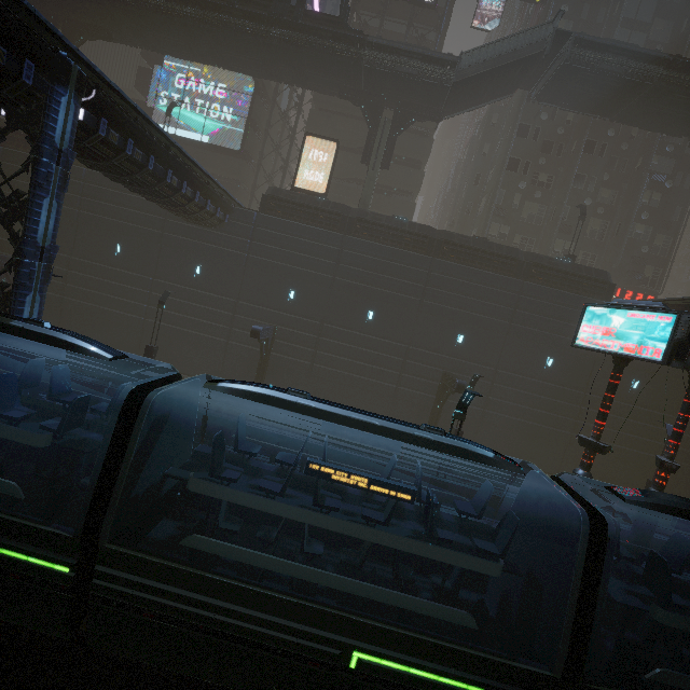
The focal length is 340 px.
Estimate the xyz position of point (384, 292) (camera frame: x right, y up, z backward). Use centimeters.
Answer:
(260, 346, -2281)

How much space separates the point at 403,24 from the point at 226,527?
43.3 metres

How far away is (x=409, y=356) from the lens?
23.0m

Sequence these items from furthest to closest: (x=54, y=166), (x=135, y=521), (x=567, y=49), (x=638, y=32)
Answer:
1. (x=638, y=32)
2. (x=567, y=49)
3. (x=54, y=166)
4. (x=135, y=521)

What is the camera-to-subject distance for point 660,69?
70.9 feet

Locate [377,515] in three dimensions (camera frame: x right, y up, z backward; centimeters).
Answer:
(60, -311, -629)

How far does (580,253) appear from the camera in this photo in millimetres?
32906

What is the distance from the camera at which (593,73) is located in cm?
2258

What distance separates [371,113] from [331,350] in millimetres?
17815

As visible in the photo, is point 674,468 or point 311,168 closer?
point 674,468

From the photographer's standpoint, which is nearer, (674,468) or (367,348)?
(674,468)

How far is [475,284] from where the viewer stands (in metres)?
22.5

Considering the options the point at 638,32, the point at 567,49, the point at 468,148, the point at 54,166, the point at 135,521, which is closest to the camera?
the point at 135,521

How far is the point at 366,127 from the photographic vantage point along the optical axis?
106 ft

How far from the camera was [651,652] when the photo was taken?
24.0 ft

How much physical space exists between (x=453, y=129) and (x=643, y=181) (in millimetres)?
50731

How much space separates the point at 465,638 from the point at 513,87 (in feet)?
108

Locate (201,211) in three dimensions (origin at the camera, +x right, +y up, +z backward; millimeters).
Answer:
(-8148, 7538, -19531)

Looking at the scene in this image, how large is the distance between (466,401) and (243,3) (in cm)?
2867

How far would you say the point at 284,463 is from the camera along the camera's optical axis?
7.43m

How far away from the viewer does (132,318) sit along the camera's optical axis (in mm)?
23797

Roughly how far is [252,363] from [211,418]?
664 centimetres
